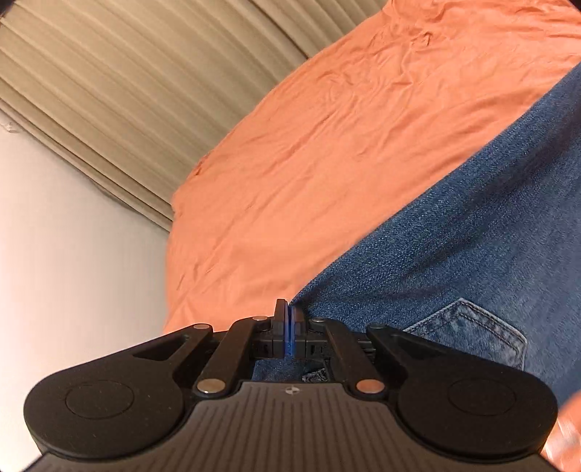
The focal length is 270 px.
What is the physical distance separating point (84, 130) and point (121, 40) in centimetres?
50.7

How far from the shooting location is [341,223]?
0.344 metres

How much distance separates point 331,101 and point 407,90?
0.198 m

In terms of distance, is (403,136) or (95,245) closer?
(403,136)

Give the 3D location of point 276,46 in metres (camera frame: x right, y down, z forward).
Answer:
(-0.081, -1.043, 1.153)

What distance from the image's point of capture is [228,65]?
44.60 inches

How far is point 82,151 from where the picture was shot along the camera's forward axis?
3.602 feet

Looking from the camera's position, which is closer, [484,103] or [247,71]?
[484,103]

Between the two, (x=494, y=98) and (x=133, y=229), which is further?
(x=133, y=229)

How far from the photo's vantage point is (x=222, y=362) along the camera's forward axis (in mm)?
74

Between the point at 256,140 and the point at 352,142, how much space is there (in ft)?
1.224

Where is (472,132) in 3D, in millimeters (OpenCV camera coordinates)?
(239, -152, 284)

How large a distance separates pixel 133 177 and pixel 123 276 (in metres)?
0.568

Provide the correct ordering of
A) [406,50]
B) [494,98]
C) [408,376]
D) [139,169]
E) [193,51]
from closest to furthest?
1. [408,376]
2. [494,98]
3. [406,50]
4. [193,51]
5. [139,169]

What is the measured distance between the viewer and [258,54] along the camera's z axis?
3.767ft

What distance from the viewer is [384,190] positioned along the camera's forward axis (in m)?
0.327

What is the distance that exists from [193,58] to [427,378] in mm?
1469

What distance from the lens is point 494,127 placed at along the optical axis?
0.267 metres

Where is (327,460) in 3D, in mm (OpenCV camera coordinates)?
(7, 40, 40)

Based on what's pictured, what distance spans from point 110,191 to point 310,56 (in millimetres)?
1344

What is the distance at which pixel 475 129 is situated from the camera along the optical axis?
284 mm

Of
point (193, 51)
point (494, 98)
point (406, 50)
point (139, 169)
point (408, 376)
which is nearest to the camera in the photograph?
point (408, 376)

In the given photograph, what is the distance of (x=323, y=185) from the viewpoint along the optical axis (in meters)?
0.415
